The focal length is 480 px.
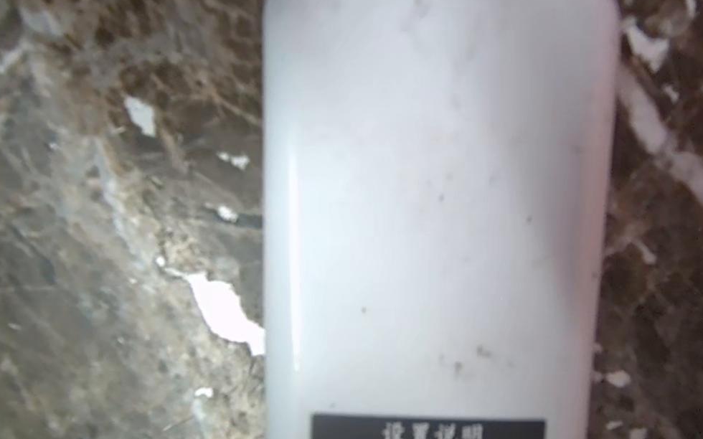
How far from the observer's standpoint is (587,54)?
6.8 cm

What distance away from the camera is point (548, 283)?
0.226 feet

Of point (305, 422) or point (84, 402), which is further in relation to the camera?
point (84, 402)

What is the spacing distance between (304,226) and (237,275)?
0.092ft

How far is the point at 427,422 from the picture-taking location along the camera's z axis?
72mm

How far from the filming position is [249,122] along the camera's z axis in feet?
0.310

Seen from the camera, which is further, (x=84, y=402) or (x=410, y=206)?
(x=84, y=402)

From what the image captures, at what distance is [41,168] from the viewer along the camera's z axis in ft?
0.324

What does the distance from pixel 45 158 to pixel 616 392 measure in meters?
0.117

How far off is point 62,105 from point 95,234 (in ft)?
0.074

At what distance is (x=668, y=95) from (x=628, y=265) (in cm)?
3.1

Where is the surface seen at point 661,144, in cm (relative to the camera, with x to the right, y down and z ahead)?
(5.9, -1.3, 8.6)

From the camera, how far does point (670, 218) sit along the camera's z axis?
0.086 m

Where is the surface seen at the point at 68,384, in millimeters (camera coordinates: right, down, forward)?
(-54, 31, 99)

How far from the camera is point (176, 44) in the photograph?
9.6 cm

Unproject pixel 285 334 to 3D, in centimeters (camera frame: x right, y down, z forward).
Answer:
(-1.0, 1.7, 7.4)

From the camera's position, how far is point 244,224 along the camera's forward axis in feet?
0.311

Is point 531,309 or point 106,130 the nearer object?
point 531,309

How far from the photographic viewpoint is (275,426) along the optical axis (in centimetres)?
7.6

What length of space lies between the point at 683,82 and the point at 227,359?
10.0cm

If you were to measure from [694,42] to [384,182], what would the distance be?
6.6 cm
